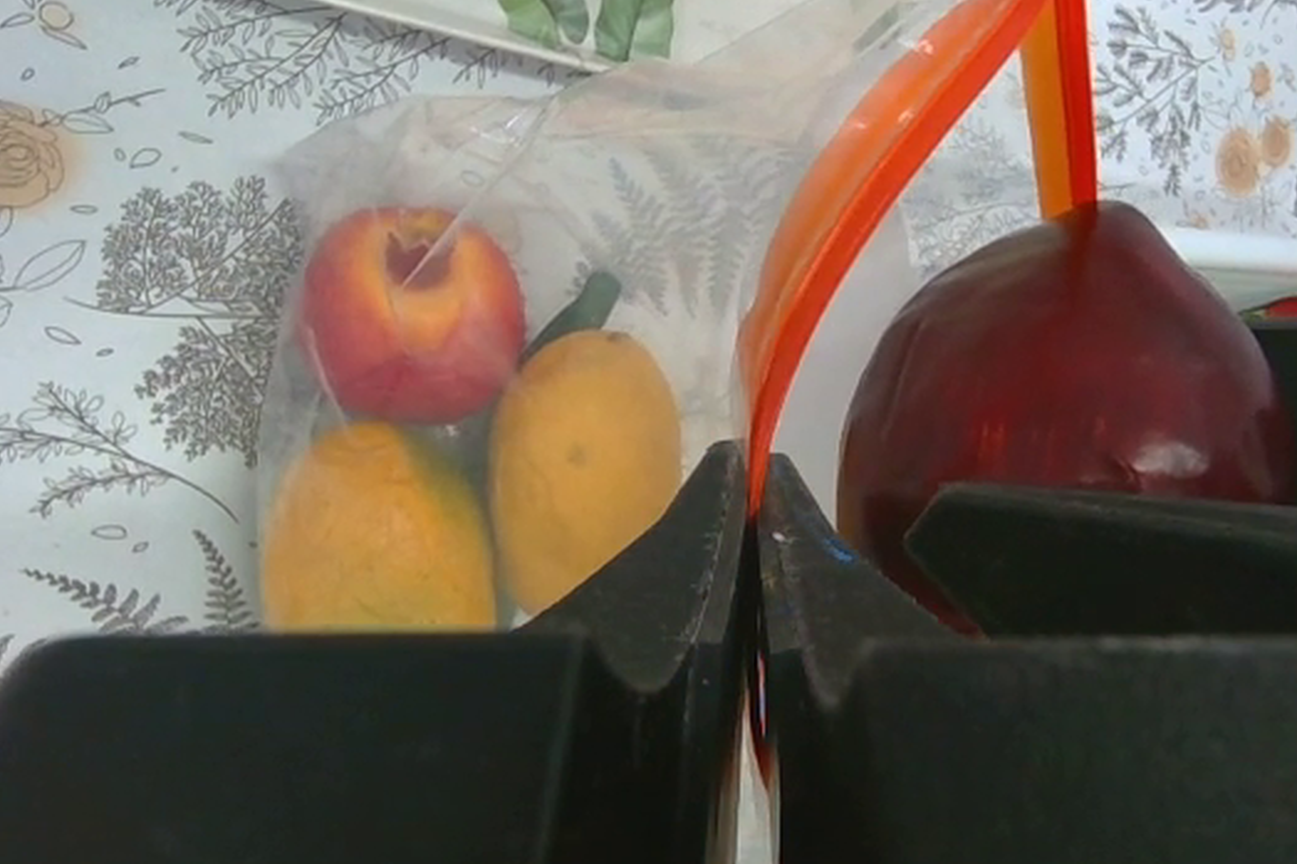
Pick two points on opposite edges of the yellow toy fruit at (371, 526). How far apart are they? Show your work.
Physical size: about 5.6 cm
Opposite edges: (267, 528), (482, 525)
Size in the image = sqrt((482 - 267)^2 + (528 - 525)^2) = 215 px
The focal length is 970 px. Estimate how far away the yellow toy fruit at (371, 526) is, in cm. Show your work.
Depth = focal length * physical size / size in the image = 970 * 5.6 / 215 = 25.3 cm
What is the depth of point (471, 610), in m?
0.265
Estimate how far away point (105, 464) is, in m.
0.284
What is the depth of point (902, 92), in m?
0.141
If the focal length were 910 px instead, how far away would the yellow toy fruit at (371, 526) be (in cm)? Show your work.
Depth = focal length * physical size / size in the image = 910 * 5.6 / 215 = 23.7 cm
